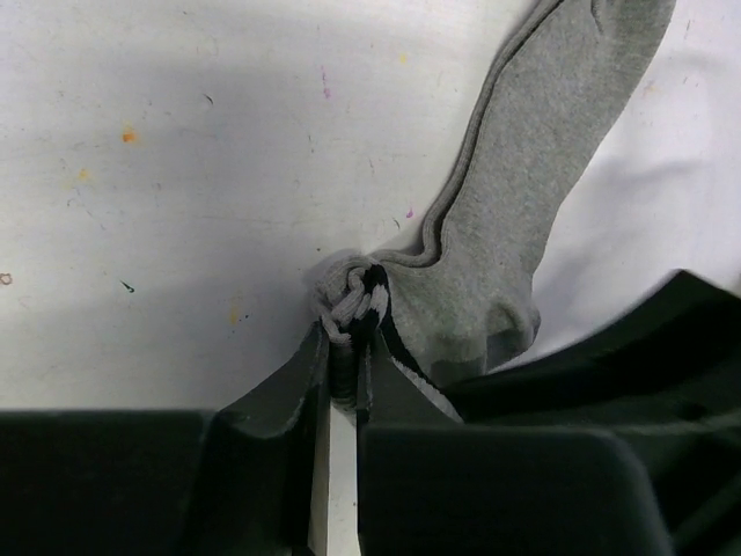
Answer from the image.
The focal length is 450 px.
> Still short of the grey ribbed-knit ankle sock after the jaws advance 1.6 inches straight ahead?
No
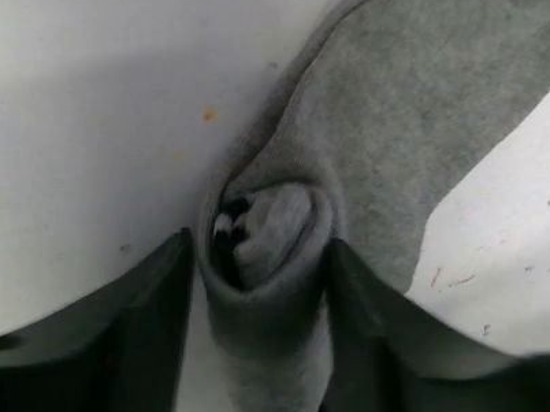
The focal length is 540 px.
> Still short of the grey sock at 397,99 after the jaws advance 2.5 inches straight ahead?
No
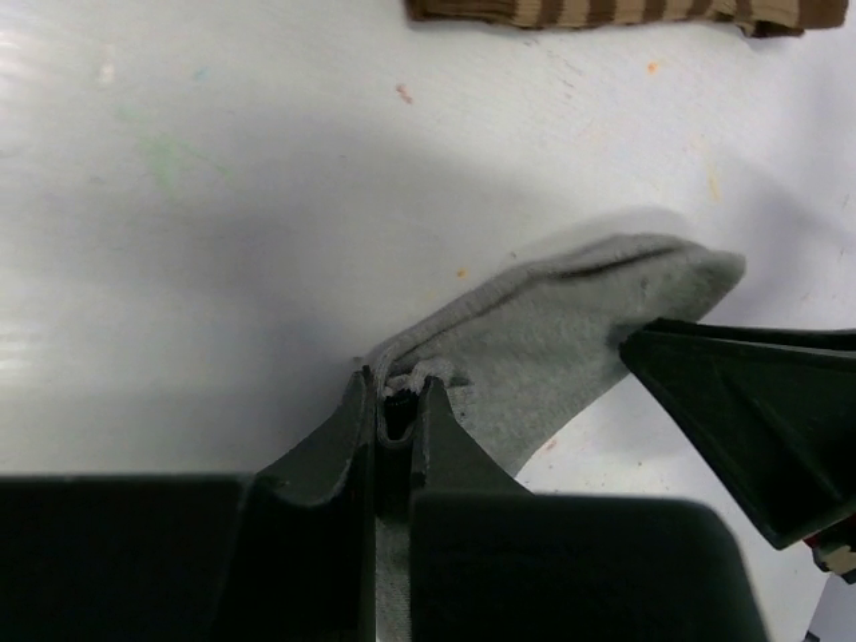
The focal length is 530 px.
> Still short of the brown sock at 763,19 after the jaws advance 10 inches straight ahead?
No
